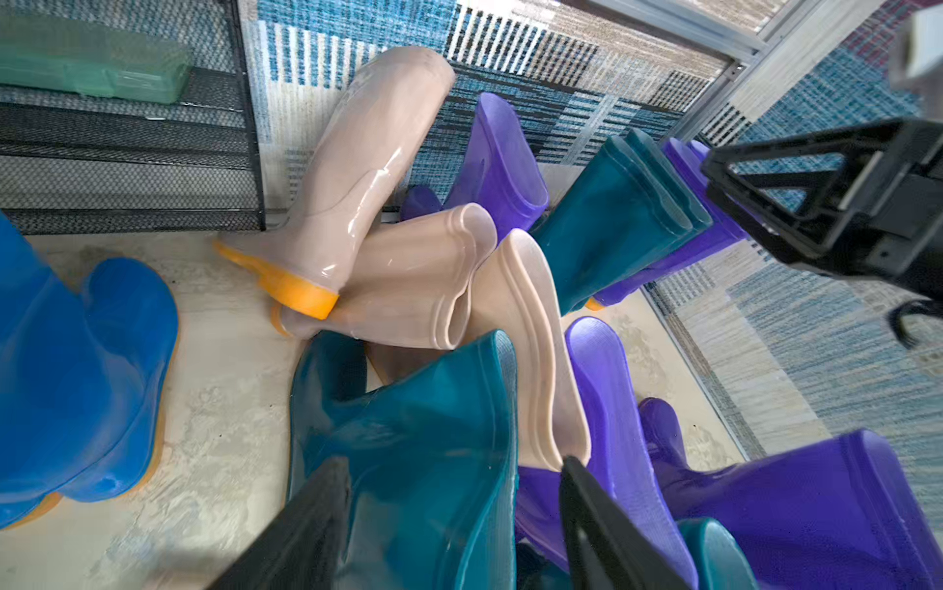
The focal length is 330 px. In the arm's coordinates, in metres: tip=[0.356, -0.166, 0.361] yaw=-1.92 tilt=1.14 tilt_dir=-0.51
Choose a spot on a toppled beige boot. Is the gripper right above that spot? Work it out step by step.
Toppled beige boot: at (299, 256)
Spot straight below the gripper: (351, 529)
Error right in the image ≈ -0.097 m
Error up in the image ≈ 0.194 m
Image right, in the arm's axes = (cos(yaw), sin(yaw)) = (cos(-1.92), sin(-1.92)) = (-0.342, -0.940)
Image up, in the arm's axes = (-sin(yaw), cos(yaw)) = (0.940, -0.342)
Move = error right * image right + error up * image up = -0.097 * (-0.342, -0.940) + 0.194 * (0.940, -0.342) = (0.216, 0.025) m
Goal = tip + move = (0.356, -0.166) + (0.216, 0.025) = (0.572, -0.141) m
Length of the move = sqrt(0.216^2 + 0.025^2) = 0.217 m
Lined up (within 0.02 m)? 0.217 >= 0.02, so no
